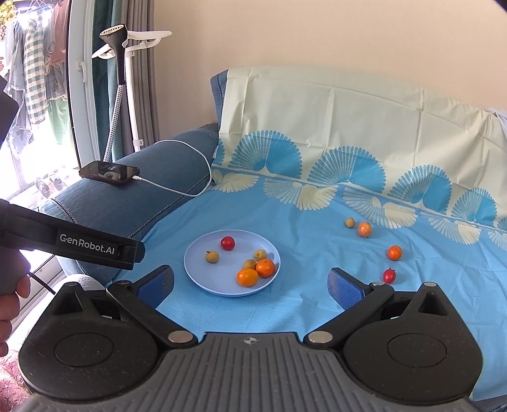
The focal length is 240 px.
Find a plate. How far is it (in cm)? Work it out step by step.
Position in the image: (215, 278)
Endpoints: (183, 263), (280, 263)
Size in pixels = 280 - 183 = 97 px
Actual size ≈ 19.4 cm
Distance from the camera = focal length × actual size / size in pixels = 240 × 19.4 / 97 = 48.0 cm
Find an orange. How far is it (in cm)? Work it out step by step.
Position in the image: (247, 278)
Endpoints: (236, 277), (258, 277)
Size in pixels = 258 - 236 = 22 px
Actual size ≈ 4.1 cm
Distance from the camera = focal length × actual size / size in pixels = 240 × 4.1 / 22 = 44.7 cm
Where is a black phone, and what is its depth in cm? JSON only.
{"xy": [106, 172], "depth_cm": 48.1}
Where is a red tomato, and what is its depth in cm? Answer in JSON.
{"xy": [227, 243], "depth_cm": 51.9}
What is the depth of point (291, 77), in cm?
70.7
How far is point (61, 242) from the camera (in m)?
0.119
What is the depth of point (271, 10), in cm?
68.4
